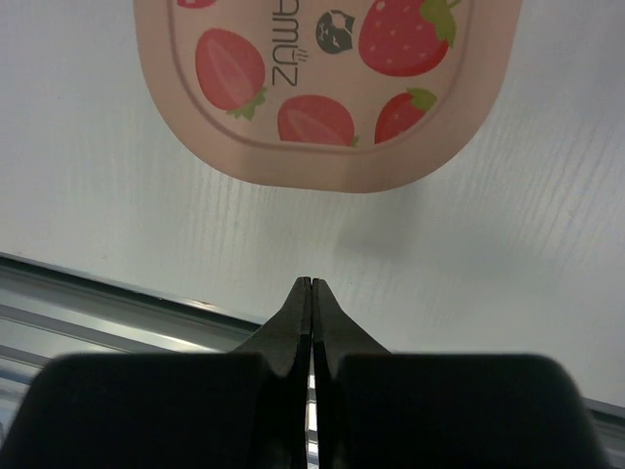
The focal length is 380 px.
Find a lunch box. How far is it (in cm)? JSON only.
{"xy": [327, 156], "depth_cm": 10.9}
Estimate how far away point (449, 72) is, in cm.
9.9
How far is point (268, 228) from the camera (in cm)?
17.3
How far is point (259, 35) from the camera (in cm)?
10.0
